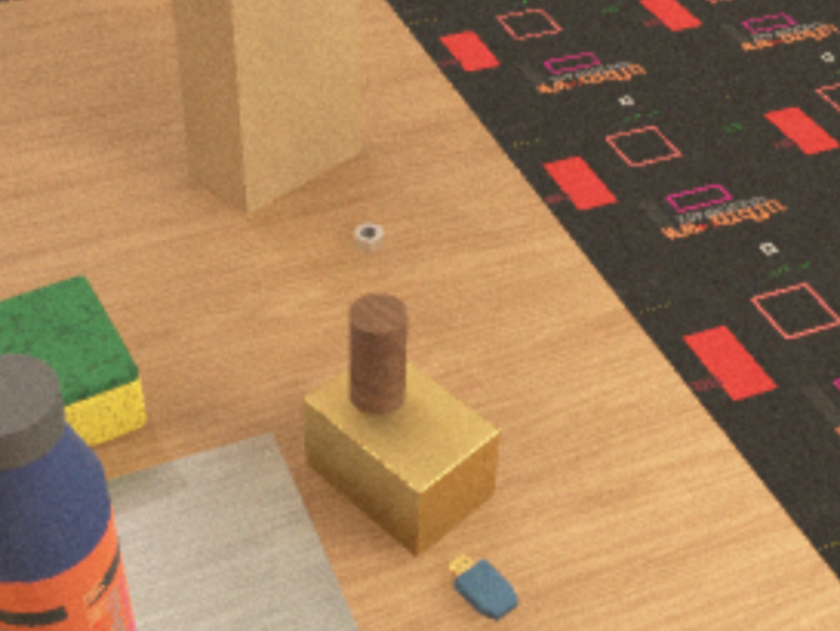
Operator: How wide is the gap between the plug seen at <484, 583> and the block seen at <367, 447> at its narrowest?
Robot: 0.4 inches
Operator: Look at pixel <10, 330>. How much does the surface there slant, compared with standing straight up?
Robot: 90°
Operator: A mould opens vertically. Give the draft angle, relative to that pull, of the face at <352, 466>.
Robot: 0°
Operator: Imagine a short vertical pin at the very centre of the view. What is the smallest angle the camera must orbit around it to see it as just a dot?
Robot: 47°
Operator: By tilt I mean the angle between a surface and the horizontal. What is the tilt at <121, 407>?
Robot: 89°
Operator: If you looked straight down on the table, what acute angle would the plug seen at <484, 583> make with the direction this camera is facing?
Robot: 42°
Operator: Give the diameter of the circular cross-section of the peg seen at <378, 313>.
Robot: 0.8 inches
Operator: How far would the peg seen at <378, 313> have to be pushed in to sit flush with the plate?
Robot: 1.6 inches
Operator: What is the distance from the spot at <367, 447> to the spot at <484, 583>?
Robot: 2.5 inches
